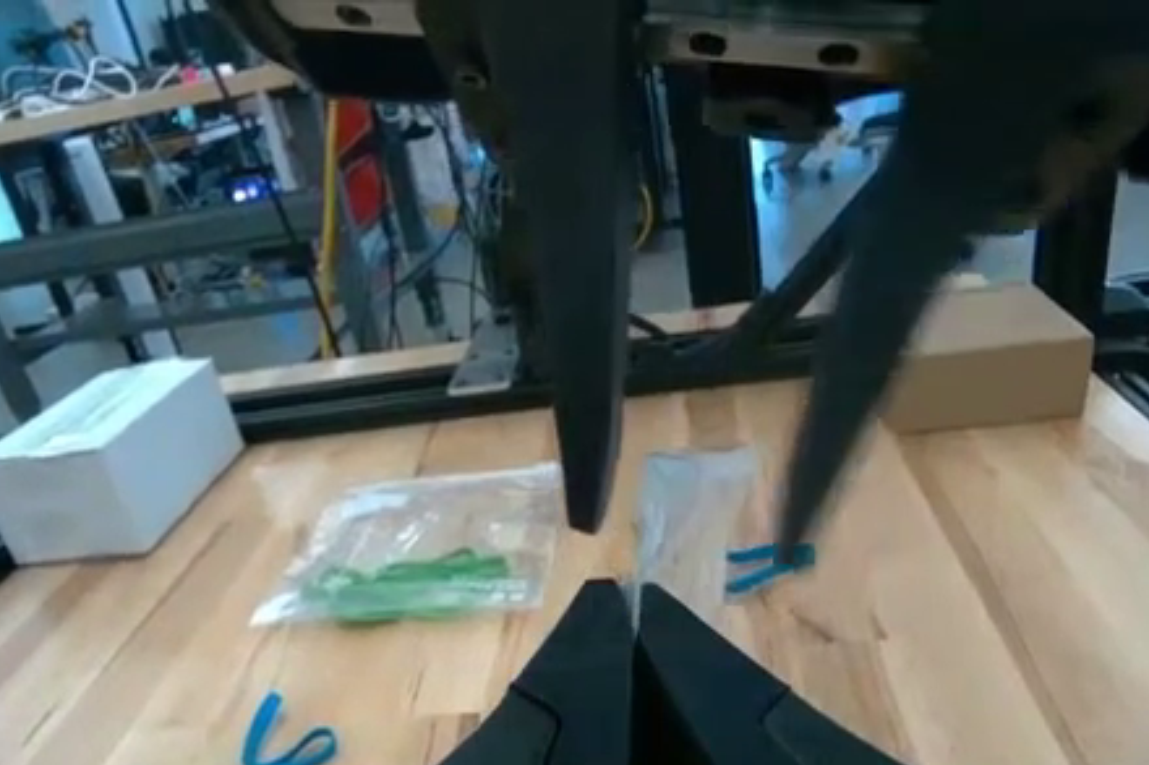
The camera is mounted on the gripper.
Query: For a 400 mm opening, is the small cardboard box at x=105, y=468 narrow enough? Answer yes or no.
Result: yes
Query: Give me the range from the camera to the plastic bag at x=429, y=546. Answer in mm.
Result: roughly 499 mm
